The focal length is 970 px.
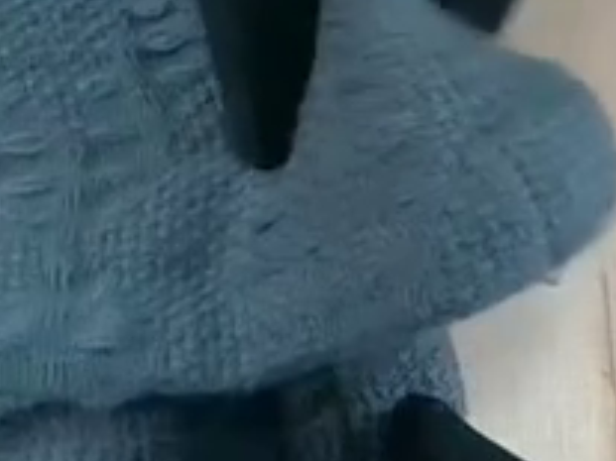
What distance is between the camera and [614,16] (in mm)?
148

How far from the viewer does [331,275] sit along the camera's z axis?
0.103 meters

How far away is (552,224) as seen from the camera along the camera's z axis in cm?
9.9

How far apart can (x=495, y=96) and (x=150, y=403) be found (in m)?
0.051

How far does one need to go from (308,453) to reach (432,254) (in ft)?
0.090

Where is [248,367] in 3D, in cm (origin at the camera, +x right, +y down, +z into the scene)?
(-0.7, 1.5, 10.4)

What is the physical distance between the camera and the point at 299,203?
0.108 m

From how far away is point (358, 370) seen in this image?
4.30 inches

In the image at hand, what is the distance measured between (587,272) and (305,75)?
0.052 meters

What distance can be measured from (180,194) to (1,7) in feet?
0.121

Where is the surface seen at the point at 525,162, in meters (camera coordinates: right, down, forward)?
(0.022, -0.007, 0.101)

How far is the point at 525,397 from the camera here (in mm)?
124

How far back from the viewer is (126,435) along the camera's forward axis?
107 mm

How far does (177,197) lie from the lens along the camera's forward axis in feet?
0.382

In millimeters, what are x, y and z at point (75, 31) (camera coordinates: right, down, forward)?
(-30, -26, 126)

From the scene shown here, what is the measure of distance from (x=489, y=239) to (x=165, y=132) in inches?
1.74

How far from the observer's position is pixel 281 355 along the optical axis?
0.103 m

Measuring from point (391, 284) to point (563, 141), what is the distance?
23mm
